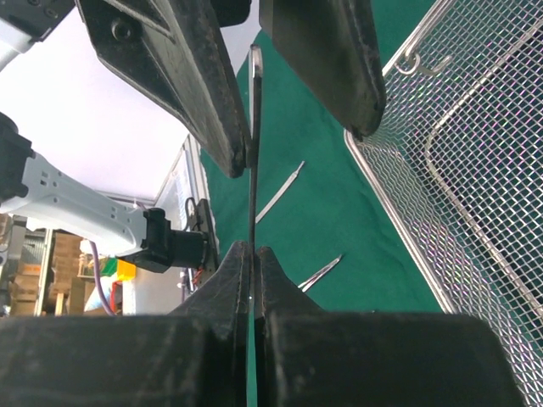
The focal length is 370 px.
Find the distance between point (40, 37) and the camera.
8.4 in

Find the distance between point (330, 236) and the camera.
15.5 in

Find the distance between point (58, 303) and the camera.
128.2 in

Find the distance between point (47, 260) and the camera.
137.0 in

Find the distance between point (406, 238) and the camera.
9.4 in

